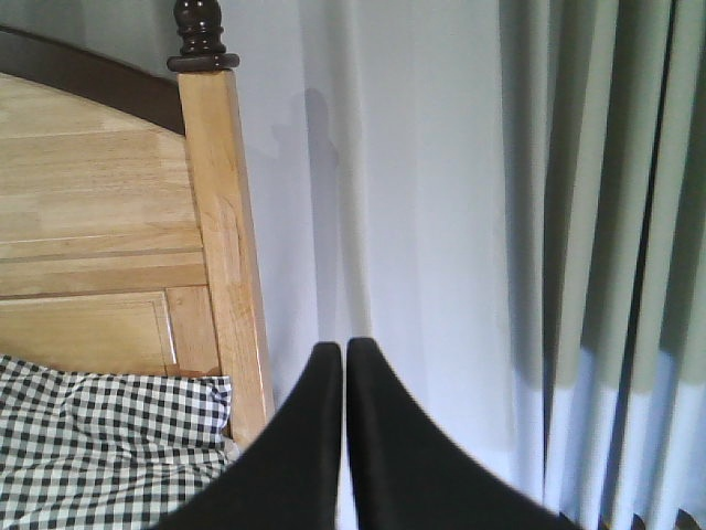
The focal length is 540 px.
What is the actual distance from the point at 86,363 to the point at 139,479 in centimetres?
22.5

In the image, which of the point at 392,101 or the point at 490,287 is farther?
the point at 490,287

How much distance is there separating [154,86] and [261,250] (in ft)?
1.008

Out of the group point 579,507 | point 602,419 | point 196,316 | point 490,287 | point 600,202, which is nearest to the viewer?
point 196,316

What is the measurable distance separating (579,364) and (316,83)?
72.9 centimetres

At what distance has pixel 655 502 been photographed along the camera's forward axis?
3.780 ft

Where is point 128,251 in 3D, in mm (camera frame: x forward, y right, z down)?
(784, -304, 13)

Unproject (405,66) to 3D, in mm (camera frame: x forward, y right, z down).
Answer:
(816, 94, -260)

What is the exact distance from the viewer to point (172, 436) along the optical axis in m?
0.789

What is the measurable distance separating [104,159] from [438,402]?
64.6cm

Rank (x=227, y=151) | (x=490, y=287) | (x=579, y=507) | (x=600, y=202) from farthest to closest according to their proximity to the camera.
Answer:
1. (x=579, y=507)
2. (x=600, y=202)
3. (x=490, y=287)
4. (x=227, y=151)

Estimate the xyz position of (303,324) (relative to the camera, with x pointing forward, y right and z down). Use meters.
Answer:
(0.937, -0.065, 0.141)

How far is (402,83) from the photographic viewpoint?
82.1 cm

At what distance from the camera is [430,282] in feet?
2.937

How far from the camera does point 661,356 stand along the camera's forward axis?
1075 mm

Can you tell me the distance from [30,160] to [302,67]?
15.90 inches

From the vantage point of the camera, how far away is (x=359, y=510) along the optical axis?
0.329 feet

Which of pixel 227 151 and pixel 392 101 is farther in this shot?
pixel 392 101

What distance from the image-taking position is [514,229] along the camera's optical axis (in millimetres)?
957

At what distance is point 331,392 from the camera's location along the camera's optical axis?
94 millimetres

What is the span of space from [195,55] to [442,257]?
1.555 feet

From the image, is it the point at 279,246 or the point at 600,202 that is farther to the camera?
the point at 600,202

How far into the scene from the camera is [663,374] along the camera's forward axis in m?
1.076
